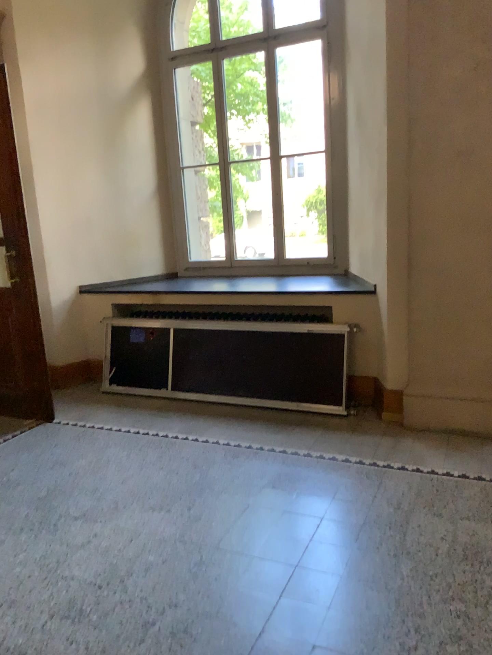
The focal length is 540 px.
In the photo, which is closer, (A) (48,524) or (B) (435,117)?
(A) (48,524)

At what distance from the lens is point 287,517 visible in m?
2.72

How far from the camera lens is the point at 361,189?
3.98 m

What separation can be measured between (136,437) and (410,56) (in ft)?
10.1

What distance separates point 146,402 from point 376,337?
6.58 feet

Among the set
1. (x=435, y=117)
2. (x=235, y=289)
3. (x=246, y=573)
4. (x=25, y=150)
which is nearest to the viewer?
(x=246, y=573)

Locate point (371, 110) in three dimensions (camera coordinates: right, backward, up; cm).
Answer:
(86, -367, 143)

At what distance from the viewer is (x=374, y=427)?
380 cm

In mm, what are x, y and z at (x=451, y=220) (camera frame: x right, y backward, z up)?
(1270, -3336, 619)

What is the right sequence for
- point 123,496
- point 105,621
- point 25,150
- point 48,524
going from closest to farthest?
1. point 105,621
2. point 48,524
3. point 123,496
4. point 25,150

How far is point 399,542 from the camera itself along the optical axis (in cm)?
245

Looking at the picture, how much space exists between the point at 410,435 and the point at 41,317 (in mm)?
3313

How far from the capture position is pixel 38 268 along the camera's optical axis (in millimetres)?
4441

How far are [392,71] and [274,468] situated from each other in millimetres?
2543

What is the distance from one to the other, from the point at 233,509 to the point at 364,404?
1.69 metres

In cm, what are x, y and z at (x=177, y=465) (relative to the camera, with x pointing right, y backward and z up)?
(-43, -338, -91)

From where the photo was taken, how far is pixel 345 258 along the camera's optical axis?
4.37 meters

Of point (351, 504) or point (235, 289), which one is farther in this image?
point (235, 289)

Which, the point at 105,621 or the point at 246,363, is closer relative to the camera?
the point at 105,621

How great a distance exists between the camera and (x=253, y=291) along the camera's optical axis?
450 centimetres

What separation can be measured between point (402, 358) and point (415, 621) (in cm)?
197

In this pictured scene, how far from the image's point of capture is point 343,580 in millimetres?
2225

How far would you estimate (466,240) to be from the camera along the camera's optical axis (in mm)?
3309
